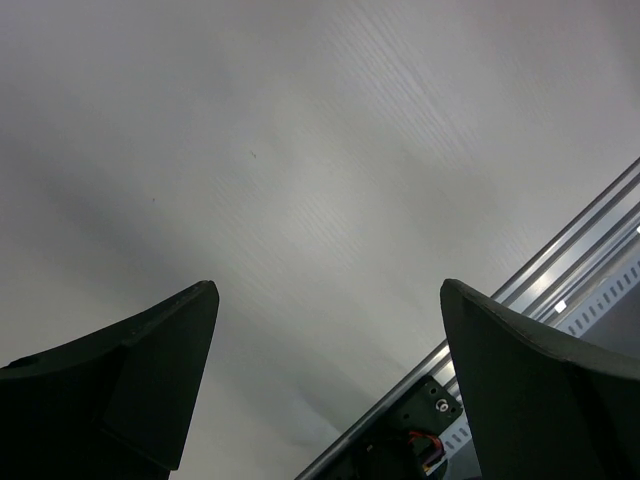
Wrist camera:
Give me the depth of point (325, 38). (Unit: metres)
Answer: 0.301 m
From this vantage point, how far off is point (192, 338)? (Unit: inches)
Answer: 4.9 in
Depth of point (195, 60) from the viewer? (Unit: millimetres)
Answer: 283 mm
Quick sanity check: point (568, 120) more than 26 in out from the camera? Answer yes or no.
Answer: No
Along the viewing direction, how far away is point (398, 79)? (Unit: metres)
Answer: 0.323 m
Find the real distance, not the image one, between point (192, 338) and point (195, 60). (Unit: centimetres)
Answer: 23.4 cm
